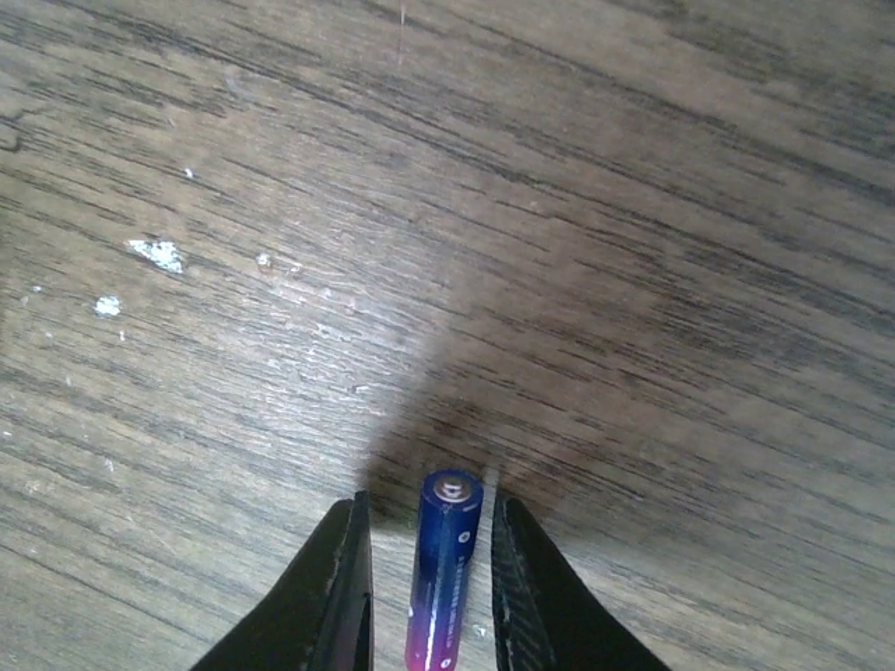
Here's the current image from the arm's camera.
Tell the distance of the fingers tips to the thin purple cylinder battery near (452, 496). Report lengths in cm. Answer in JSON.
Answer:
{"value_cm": 1.1}
